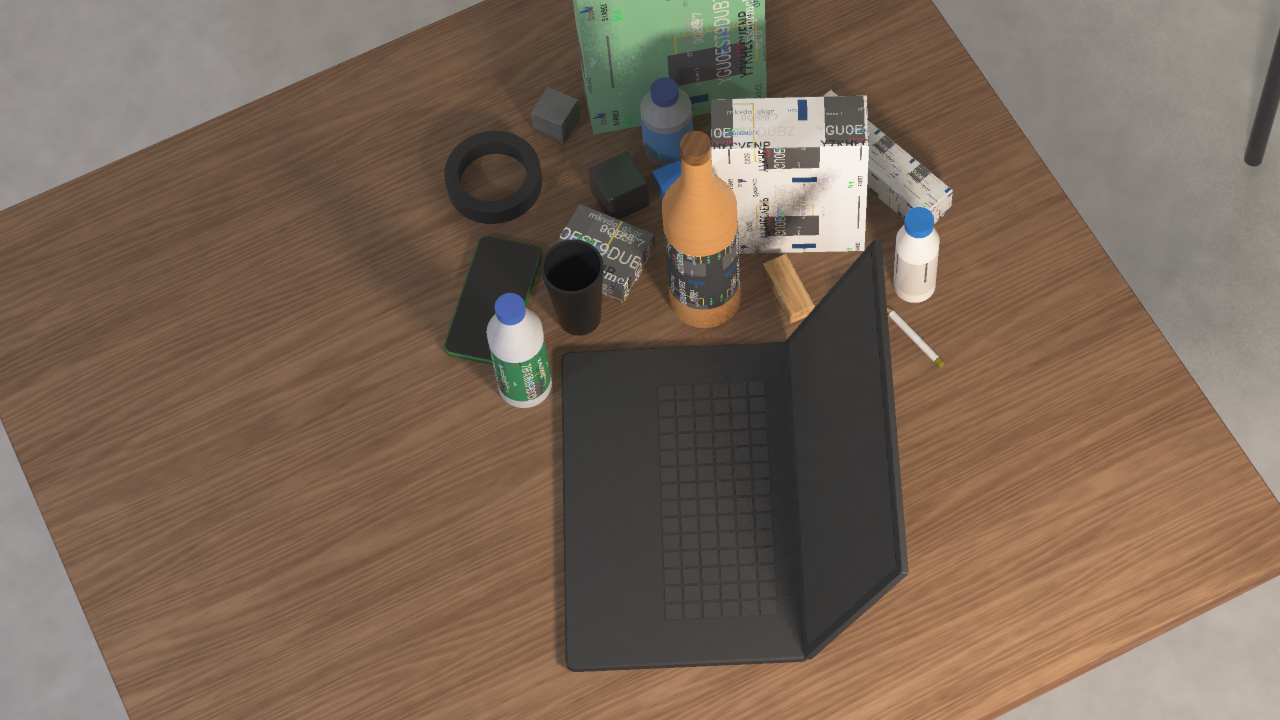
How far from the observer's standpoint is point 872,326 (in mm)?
2568

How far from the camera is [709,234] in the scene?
263.5cm

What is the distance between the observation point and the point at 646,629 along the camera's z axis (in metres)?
2.628

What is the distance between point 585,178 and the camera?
289.8cm

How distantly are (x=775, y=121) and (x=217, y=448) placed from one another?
2.219 ft

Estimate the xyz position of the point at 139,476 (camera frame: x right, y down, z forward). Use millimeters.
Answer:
(-523, 122, 2753)

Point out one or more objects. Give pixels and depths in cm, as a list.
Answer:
- bottle (518, 353): 266.3 cm
- box (614, 248): 281.9 cm

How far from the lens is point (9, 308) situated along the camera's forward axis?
285.8 centimetres

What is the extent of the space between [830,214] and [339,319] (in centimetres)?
53.8

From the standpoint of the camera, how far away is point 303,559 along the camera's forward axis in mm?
2698

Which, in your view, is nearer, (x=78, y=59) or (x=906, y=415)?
(x=906, y=415)

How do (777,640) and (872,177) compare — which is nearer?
(777,640)

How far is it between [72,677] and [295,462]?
1.064 metres

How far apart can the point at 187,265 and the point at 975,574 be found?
91.7cm

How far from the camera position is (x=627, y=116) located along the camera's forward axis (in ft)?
9.530

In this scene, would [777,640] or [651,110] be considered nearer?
[777,640]

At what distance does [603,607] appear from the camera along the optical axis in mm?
2642

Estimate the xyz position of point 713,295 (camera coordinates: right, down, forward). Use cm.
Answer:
(7.6, -6.7, 274.2)
